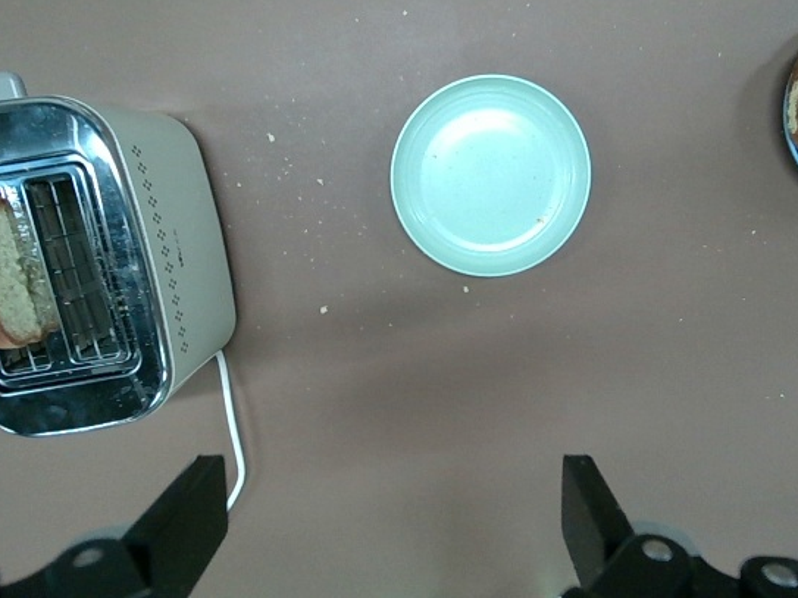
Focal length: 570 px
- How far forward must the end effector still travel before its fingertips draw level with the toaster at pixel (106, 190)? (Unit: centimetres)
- 24.7 centimetres forward.
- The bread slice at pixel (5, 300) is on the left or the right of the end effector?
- Left, as far as I can tell.
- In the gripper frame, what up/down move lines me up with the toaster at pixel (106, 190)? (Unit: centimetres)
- Shift 8.5 centimetres up.
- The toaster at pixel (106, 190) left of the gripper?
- yes
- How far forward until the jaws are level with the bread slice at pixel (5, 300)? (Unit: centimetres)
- It's 22.2 centimetres.
